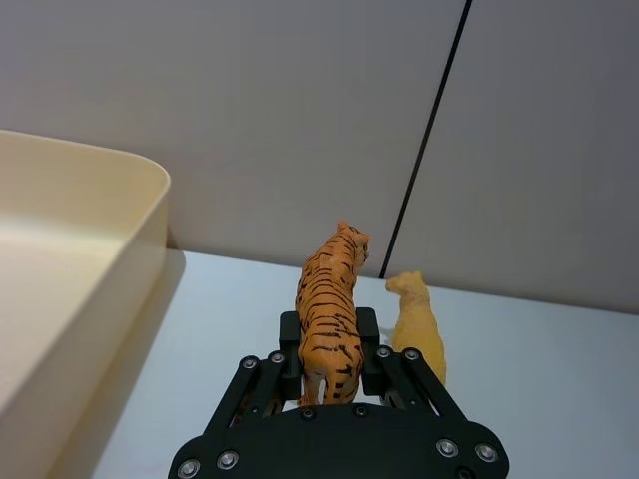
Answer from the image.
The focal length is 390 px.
Question: need distance the orange striped tiger toy at pixel (330, 299) to the pale yellow toy animal at pixel (418, 324)
Answer: 9.1 cm

Question: need distance the surface at (127, 321) to the surface at (416, 439)
Answer: 19.0 cm

Question: need distance the surface at (474, 188) to the surface at (113, 284)
Answer: 26.0 cm

Question: need distance the surface at (568, 372) to the surface at (557, 416)
Answer: 4.9 cm

Question: Depth reading at the pale yellow toy animal at pixel (418, 324)?
Answer: 22.7 cm

Question: Where along the depth axis is the orange striped tiger toy at pixel (330, 299), counting from the camera?
Answer: 15.9 cm

